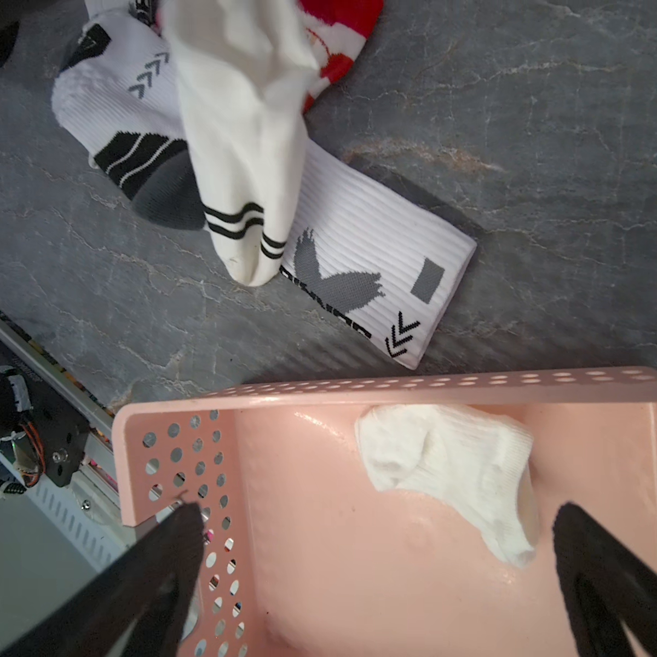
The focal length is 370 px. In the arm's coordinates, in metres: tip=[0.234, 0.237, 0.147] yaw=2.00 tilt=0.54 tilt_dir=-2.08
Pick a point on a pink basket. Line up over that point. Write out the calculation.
Pink basket: at (340, 569)
Spot straight below the gripper: (442, 416)
Offset right in the picture ≈ -0.075 m
Offset up in the picture ≈ -0.115 m
Picture right, in the arm's axes = (cos(yaw), sin(yaw)) = (cos(2.00), sin(2.00)) = (-0.416, 0.909)
Picture up, in the arm's axes = (-sin(yaw), cos(yaw)) = (-0.909, -0.416)
Move = offset right · picture right + offset up · picture up = -0.075 · (-0.416, 0.909) + (-0.115) · (-0.909, -0.416) = (0.136, -0.020) m
New position = tip + move = (0.234, 0.237) + (0.136, -0.020) = (0.370, 0.217) m
Distance to move = √(0.136² + (-0.020)²) = 0.137 m
Already lined up (within 0.02 m)? 0.137 ≥ 0.02, so no
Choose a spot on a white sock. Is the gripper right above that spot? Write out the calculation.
White sock: at (450, 453)
Spot straight below the gripper: (442, 416)
Offset right in the picture ≈ 0.003 m
Offset up in the picture ≈ -0.019 m
Picture right, in the arm's axes = (cos(yaw), sin(yaw)) = (cos(2.00), sin(2.00)) = (-0.416, 0.909)
Picture up, in the arm's axes = (-sin(yaw), cos(yaw)) = (-0.909, -0.416)
Move = offset right · picture right + offset up · picture up = 0.003 · (-0.416, 0.909) + (-0.019) · (-0.909, -0.416) = (0.016, 0.011) m
New position = tip + move = (0.234, 0.237) + (0.016, 0.011) = (0.250, 0.248) m
Distance to move = √(0.016² + 0.011²) = 0.019 m
Lined up (within 0.02 m)? 0.019 < 0.02, so yes
